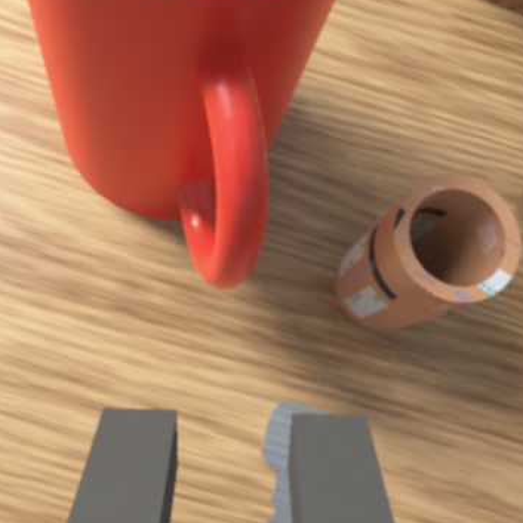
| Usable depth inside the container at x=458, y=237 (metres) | 0.051 m |
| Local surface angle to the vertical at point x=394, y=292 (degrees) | 1° |
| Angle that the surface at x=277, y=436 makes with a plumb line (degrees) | 90° |
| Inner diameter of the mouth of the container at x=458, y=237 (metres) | 0.026 m |
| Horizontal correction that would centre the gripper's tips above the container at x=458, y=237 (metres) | 0.082 m |
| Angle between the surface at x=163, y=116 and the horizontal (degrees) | 90° |
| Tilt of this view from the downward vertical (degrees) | 18° |
